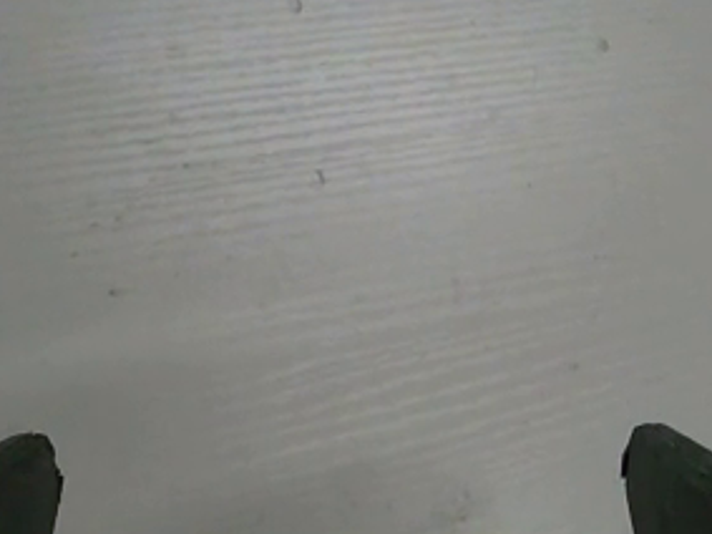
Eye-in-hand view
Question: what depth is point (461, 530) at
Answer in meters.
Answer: about 0.265 meters

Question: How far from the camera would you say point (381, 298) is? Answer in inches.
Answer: about 10.2 inches

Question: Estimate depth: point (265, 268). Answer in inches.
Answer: about 10.0 inches

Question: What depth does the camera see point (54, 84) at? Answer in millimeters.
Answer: about 243 millimeters

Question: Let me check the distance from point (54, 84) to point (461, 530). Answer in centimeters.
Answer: about 15.4 centimeters

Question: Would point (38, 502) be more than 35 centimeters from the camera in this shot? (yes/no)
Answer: no

